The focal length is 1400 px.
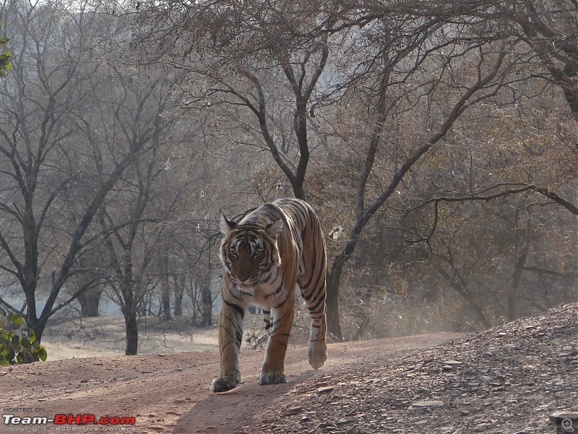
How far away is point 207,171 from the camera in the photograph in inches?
1982

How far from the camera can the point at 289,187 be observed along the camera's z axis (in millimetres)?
36812

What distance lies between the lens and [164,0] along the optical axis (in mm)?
24469

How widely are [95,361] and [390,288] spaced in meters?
22.1

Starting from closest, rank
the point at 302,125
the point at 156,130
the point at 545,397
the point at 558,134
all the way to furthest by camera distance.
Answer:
1. the point at 545,397
2. the point at 558,134
3. the point at 302,125
4. the point at 156,130

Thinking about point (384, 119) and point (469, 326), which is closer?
point (384, 119)

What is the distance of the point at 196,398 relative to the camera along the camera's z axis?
38.7 feet

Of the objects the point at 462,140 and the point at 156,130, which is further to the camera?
the point at 156,130

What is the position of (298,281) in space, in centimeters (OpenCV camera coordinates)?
(10, 70, 1519)

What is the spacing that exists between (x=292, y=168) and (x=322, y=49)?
9048 millimetres

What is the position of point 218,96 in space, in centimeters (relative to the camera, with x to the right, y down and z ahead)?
(-168, -287, 3350)

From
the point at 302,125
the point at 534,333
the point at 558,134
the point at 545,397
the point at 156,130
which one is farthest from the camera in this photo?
the point at 156,130

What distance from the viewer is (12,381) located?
52.3 feet

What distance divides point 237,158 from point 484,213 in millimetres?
9848

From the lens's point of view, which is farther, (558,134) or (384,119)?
(384,119)

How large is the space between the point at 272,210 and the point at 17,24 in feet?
106

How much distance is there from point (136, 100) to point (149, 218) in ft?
13.8

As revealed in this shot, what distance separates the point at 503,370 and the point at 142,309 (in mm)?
48358

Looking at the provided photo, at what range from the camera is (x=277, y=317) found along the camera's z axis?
1266cm

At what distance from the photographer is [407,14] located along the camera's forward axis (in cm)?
2012

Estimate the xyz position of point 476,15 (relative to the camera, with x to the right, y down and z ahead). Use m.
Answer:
(2.42, -2.59, 18.09)

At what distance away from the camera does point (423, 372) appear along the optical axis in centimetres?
1092

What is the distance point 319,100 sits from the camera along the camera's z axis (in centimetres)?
2127
